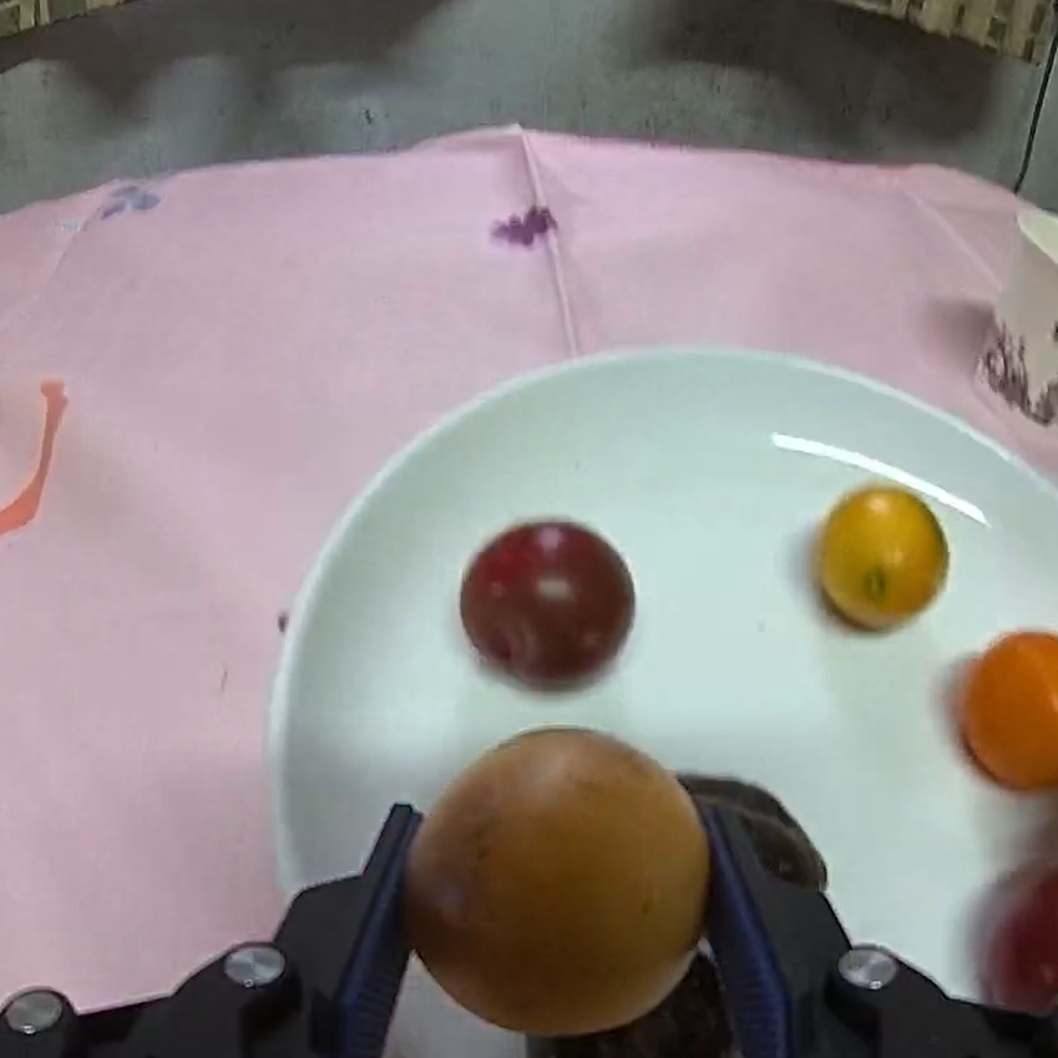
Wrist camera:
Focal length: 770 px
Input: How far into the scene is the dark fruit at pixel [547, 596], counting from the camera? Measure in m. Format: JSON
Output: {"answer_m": 0.167}
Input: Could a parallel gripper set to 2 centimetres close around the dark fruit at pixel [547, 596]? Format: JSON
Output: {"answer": false}
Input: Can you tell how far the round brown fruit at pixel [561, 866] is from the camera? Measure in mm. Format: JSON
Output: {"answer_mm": 90}
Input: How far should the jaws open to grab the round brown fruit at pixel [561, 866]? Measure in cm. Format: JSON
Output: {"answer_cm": 4.0}
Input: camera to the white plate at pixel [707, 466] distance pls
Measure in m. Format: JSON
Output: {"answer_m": 0.231}
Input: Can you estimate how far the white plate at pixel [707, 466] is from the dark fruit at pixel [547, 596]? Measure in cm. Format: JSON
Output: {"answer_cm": 9.1}
